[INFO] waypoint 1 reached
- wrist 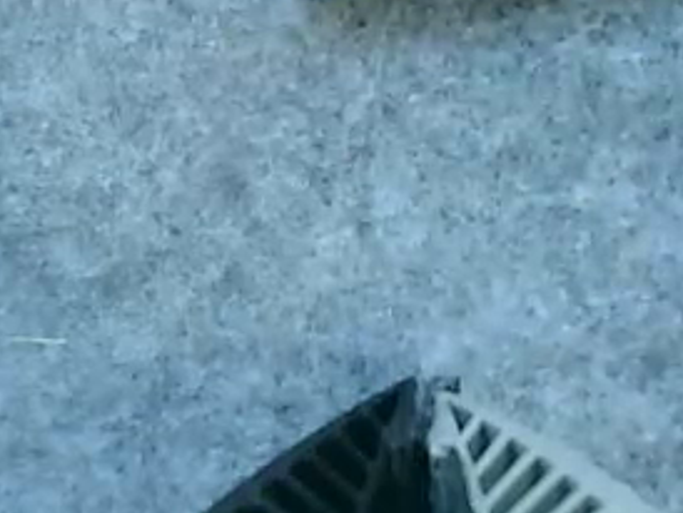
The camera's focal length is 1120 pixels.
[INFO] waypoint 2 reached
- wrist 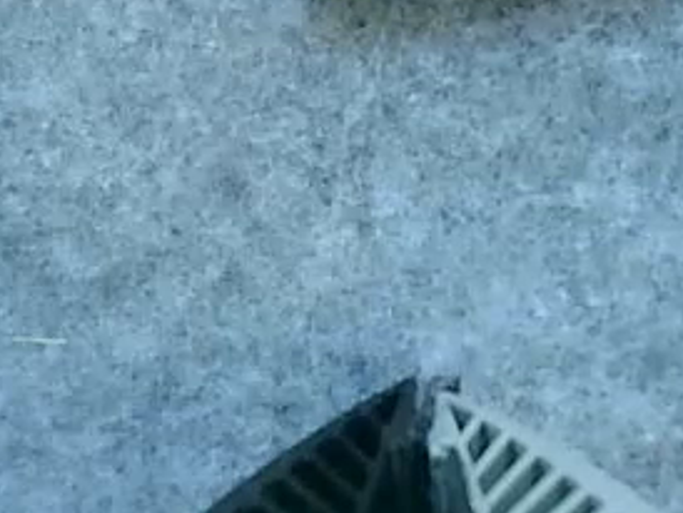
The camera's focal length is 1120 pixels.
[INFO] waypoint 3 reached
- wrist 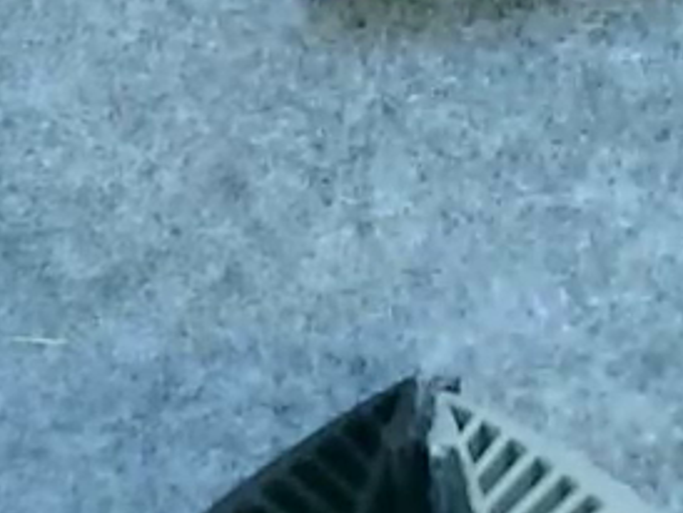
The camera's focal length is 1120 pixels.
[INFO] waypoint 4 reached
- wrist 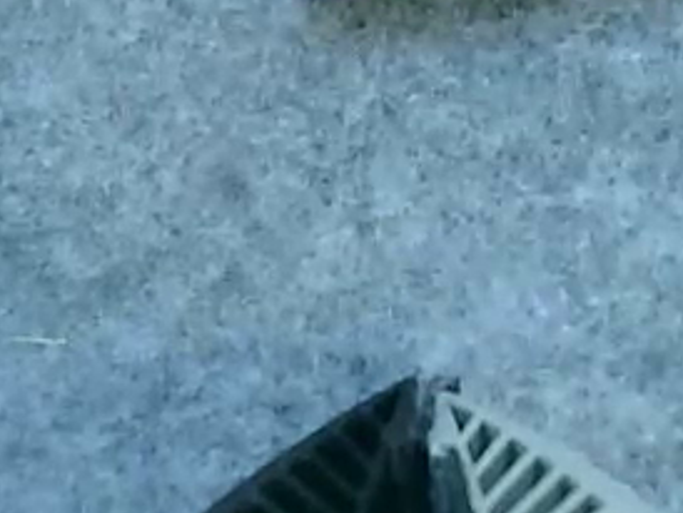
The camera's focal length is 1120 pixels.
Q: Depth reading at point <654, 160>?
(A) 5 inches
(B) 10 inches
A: (A)
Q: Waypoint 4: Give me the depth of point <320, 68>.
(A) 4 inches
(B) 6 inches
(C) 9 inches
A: (B)
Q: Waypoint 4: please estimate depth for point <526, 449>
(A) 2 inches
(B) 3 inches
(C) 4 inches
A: (C)
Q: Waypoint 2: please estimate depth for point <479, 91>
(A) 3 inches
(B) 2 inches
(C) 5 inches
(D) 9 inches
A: (C)
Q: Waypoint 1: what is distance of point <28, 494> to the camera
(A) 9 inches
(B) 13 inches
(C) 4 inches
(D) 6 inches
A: (D)
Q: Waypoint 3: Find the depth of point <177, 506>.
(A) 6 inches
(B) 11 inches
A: (A)
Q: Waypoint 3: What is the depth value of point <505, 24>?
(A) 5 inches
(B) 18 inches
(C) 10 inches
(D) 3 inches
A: (A)
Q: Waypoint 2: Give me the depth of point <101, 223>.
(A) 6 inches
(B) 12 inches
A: (A)
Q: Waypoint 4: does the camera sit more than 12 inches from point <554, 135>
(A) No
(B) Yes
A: (A)
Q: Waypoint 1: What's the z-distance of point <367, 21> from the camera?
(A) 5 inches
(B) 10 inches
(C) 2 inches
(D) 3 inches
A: (A)
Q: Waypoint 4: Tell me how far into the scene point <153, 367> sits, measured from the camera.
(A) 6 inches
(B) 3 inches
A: (A)
